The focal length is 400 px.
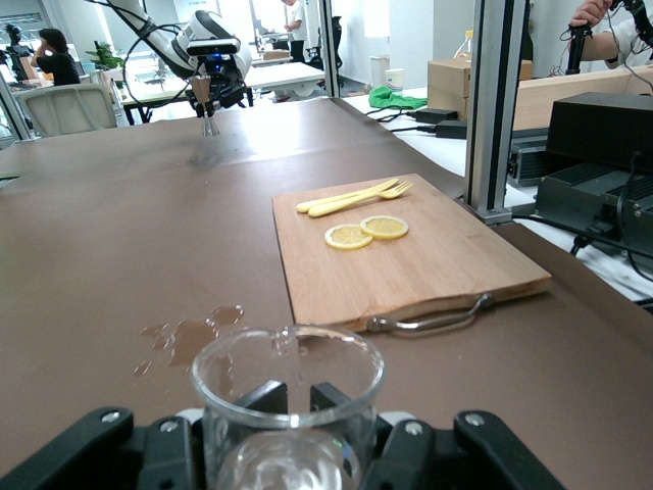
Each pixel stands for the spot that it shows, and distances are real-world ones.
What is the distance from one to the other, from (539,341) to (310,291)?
200 mm

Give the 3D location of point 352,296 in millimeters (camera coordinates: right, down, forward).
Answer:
(22, 46, 366)

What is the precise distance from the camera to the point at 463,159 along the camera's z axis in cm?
74.8

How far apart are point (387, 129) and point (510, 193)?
51.1 centimetres

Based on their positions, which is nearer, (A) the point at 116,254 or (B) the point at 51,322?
(B) the point at 51,322

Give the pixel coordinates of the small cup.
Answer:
[287,393]

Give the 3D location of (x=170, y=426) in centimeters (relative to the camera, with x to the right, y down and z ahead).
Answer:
(-4.4, 5.0, 10.9)

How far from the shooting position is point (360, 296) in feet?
1.195

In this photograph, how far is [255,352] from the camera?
0.502ft

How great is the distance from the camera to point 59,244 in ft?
1.923

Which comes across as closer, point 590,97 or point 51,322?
point 51,322

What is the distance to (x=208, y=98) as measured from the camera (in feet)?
3.159

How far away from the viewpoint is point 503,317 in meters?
0.345

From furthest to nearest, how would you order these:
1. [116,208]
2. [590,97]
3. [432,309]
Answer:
[116,208], [590,97], [432,309]

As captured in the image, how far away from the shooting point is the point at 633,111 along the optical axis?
1.460 feet

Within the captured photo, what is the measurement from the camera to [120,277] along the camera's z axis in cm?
47.9

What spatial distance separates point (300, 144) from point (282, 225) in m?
0.494

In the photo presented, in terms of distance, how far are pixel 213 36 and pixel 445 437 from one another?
107.7 cm
